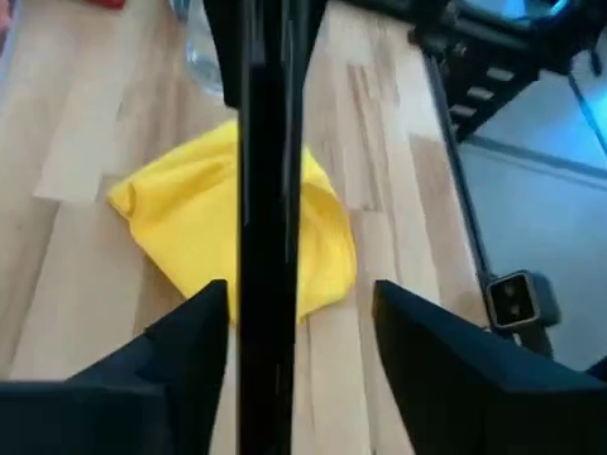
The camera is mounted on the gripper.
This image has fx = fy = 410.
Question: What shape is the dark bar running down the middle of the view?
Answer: Long, narrow and straight

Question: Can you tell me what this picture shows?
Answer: A close-up view from a robot's wrist or hand-held gripper shows dark gripper parts above a wooden tabletop with a yellow cloth on it, and part of some black equipment at the right.

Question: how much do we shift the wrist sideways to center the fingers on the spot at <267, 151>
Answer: Left: 1.0 cm

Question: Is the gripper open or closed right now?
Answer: The gripper looks open, with a gap between its two dark fingers.

